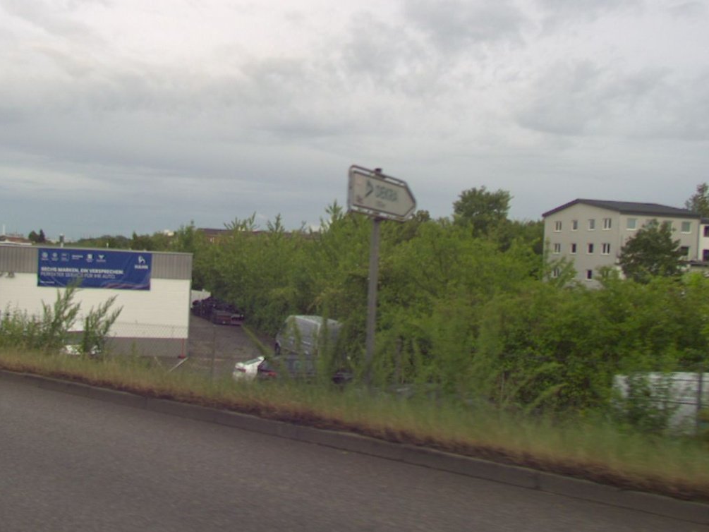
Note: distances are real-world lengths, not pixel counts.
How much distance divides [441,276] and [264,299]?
22.6m

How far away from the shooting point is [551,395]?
20.6 metres

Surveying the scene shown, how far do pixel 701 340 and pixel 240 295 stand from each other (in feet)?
146

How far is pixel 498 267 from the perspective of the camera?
33.4 meters

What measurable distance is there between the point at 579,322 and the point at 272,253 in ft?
115

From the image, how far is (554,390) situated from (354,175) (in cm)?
1501

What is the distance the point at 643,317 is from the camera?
18.4 meters

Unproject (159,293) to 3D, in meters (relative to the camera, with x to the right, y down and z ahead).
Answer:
(-10.62, 1.48, 37.30)

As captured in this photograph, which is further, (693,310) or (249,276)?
(249,276)

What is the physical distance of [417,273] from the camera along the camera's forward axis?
3243 cm

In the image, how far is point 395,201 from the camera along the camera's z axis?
7.57 meters

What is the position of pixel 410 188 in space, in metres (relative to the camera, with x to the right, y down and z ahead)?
(0.58, -0.82, 7.84)

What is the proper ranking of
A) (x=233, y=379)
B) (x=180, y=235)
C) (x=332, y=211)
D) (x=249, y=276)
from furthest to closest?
(x=180, y=235) → (x=249, y=276) → (x=332, y=211) → (x=233, y=379)

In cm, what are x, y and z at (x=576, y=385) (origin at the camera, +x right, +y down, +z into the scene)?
(573, 305, 1996)

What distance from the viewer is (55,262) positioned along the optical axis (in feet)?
115

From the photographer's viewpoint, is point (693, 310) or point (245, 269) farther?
point (245, 269)

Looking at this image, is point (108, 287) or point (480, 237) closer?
point (480, 237)

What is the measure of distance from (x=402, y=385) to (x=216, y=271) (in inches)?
1484

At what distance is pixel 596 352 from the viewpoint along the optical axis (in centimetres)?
1968

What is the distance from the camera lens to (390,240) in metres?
38.6

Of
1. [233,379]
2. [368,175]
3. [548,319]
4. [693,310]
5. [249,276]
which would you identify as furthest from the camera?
[249,276]

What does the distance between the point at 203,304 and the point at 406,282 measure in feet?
109

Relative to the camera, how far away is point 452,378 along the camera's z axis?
81.3ft
